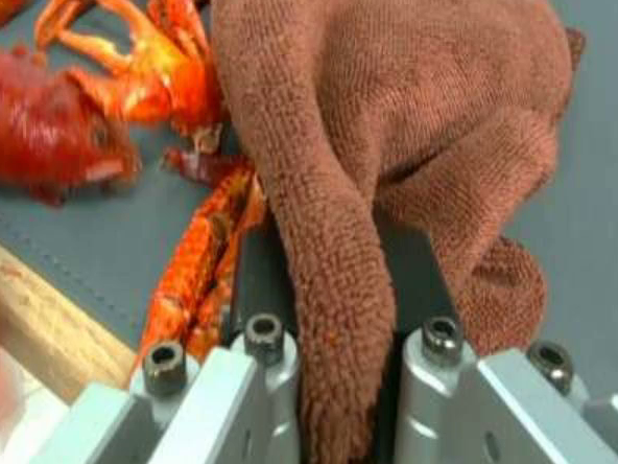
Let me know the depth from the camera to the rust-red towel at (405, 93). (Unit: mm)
136 mm
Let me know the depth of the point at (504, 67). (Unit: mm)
154 mm
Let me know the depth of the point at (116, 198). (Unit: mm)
151 mm
